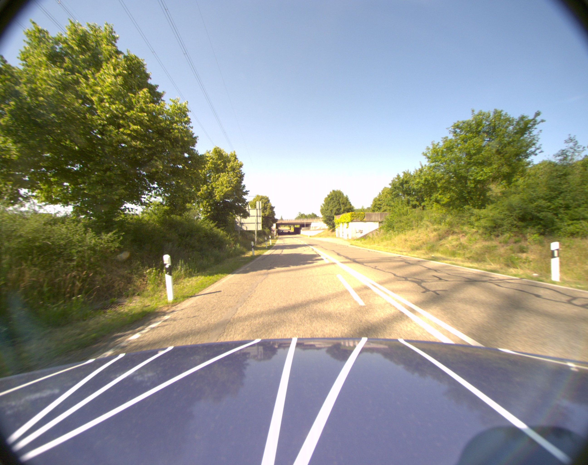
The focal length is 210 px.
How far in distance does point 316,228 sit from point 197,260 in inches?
2309

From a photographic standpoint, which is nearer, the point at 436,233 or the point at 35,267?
the point at 35,267

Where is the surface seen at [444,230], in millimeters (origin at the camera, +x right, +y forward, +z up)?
(10469, 14500, 305)

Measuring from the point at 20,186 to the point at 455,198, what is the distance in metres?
19.3

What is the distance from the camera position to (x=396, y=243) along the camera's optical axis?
17394 millimetres

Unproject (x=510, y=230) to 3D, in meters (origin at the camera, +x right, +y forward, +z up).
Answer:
(10.67, 10.24, 0.23)

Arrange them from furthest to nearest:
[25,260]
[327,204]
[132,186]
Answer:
[327,204], [132,186], [25,260]

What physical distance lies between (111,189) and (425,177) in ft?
55.3

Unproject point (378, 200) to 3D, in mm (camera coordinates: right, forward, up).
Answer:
(20815, 51674, 8460)

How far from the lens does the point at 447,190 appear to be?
1517 centimetres

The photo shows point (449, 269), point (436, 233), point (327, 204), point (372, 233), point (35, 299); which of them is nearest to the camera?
point (35, 299)

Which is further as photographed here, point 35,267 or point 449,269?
point 449,269

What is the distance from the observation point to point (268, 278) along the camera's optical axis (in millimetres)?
7549

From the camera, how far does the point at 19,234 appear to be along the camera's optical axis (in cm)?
530

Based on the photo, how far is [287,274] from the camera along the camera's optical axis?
804 centimetres

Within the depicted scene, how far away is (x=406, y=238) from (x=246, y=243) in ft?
49.0

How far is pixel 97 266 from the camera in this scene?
21.3 ft

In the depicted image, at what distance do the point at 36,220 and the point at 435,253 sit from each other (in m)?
18.0

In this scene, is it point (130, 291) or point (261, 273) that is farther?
point (261, 273)

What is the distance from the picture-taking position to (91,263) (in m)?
6.16

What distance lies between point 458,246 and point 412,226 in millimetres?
6994

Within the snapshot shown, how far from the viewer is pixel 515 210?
32.9 feet

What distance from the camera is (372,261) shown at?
34.6 ft
